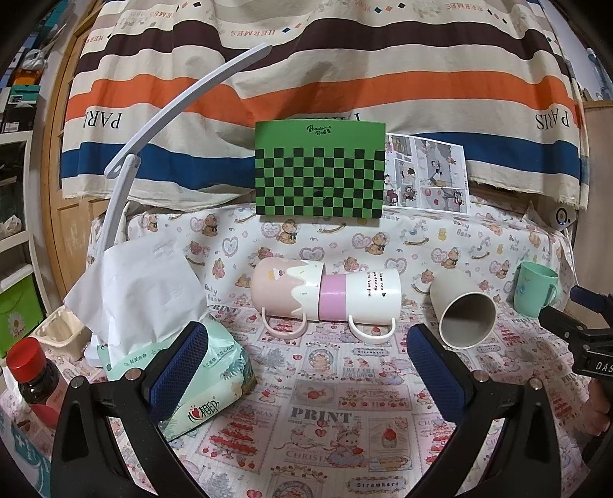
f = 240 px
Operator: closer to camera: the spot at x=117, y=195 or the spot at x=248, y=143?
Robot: the spot at x=117, y=195
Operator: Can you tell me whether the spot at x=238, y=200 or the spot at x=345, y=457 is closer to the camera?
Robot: the spot at x=345, y=457
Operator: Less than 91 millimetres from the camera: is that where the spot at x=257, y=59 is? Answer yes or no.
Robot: no
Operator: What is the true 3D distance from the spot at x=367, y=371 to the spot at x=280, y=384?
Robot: 93 millimetres
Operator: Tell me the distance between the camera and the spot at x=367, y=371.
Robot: 226 millimetres
